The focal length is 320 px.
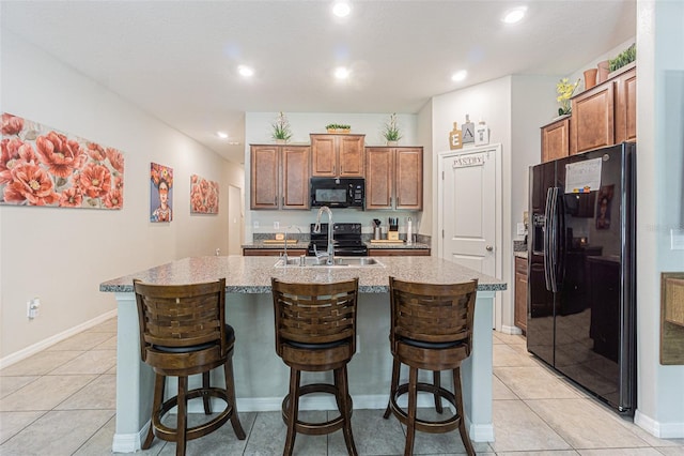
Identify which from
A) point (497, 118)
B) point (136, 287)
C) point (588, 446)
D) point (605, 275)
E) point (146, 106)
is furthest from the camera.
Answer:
point (146, 106)

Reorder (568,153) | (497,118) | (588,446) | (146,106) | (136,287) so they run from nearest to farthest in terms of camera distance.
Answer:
(136,287)
(588,446)
(568,153)
(497,118)
(146,106)

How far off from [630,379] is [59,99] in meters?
5.39

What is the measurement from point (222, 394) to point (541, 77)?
431 cm

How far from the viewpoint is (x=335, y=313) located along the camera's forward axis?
1574 mm

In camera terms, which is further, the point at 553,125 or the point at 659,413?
the point at 553,125

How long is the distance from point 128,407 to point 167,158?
4.58m

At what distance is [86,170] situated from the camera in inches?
140

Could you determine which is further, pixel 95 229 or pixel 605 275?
pixel 95 229

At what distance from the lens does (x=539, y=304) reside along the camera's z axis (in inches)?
110

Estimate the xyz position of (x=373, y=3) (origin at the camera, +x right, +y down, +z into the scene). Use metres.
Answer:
(0.24, -1.68, 2.40)

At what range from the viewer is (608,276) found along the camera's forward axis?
2139 millimetres

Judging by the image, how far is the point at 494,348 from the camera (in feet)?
10.4

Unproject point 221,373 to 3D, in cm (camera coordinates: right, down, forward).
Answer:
(-79, 96, 211)

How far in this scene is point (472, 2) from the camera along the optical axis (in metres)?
2.39

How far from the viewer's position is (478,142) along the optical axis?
3781 mm

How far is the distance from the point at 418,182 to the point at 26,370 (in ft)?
14.9

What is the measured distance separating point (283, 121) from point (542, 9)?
3329mm

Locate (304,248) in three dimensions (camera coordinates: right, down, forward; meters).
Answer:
(-0.50, 0.28, 4.22)

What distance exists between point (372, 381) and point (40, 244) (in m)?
3.34

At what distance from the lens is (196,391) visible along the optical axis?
190 centimetres

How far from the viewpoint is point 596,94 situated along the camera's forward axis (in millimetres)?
2602
